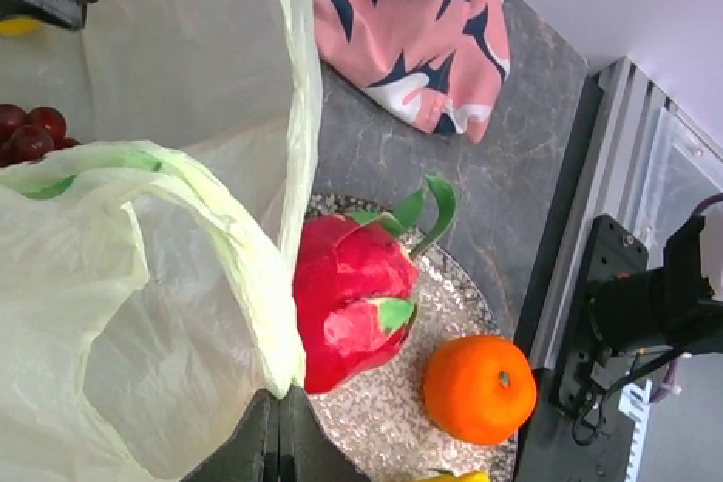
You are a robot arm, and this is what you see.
> If a robot sorting these two by position mixed up its rule and ordered them left-to-right instead of right-to-left, which comes first, the red dragon fruit located at x=356, y=272 or the orange located at x=479, y=385?
1: the red dragon fruit 2: the orange
1: the red dragon fruit
> If the orange located at x=479, y=385 is going to bump into the red dragon fruit located at x=356, y=272 by moving sideways, it has to move which way in the picture, right or left?
1: right 2: left
2: left
